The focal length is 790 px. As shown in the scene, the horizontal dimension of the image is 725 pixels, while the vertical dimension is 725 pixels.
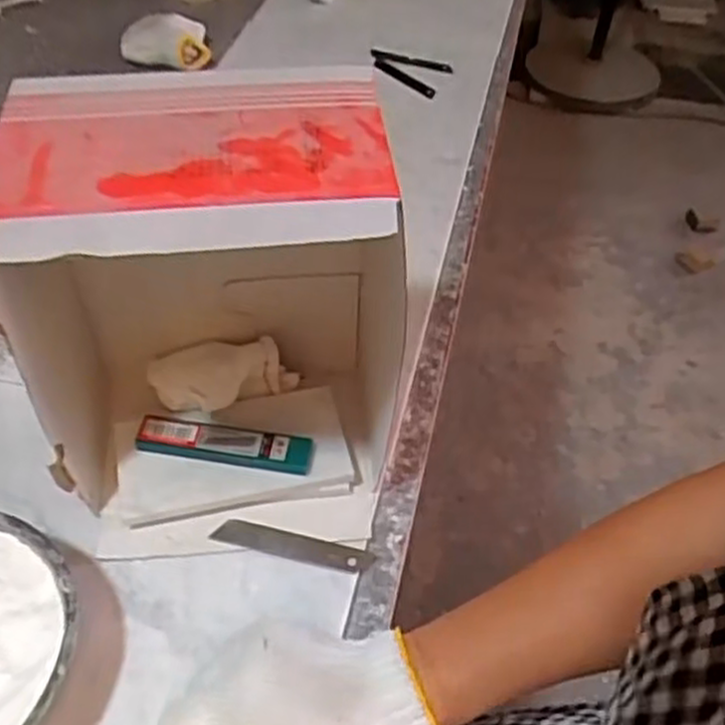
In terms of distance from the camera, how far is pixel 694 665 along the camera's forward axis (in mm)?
253

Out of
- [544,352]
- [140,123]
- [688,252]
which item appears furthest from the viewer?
[688,252]

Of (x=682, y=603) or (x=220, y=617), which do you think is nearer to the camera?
(x=682, y=603)

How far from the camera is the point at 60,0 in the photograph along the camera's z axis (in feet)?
3.614

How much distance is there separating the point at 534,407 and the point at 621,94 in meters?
1.309

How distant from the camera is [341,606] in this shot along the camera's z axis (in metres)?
0.483

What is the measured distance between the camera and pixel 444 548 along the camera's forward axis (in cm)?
140.5

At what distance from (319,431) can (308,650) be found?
17.0cm

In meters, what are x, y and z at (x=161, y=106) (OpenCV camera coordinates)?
(-0.100, -0.127, 0.393)

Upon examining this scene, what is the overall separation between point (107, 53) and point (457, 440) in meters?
0.966

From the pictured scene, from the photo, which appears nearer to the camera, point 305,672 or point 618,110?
point 305,672

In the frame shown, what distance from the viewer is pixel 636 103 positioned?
253.4 centimetres

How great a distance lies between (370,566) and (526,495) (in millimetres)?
1069

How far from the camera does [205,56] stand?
0.934 m

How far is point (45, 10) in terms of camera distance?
1.057 metres

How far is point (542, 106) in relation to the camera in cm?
239.2

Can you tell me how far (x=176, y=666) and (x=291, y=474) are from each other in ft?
0.442

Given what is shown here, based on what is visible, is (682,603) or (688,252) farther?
(688,252)

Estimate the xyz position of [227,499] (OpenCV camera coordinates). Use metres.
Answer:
(-0.088, 0.089, 0.509)

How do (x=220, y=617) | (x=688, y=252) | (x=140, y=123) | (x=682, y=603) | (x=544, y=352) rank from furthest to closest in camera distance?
(x=688, y=252) → (x=544, y=352) → (x=220, y=617) → (x=140, y=123) → (x=682, y=603)

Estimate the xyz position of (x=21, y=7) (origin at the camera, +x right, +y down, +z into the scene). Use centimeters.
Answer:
(-45.0, -46.8, 104.4)

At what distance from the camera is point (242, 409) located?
1.758ft

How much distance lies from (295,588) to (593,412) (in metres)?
1.224
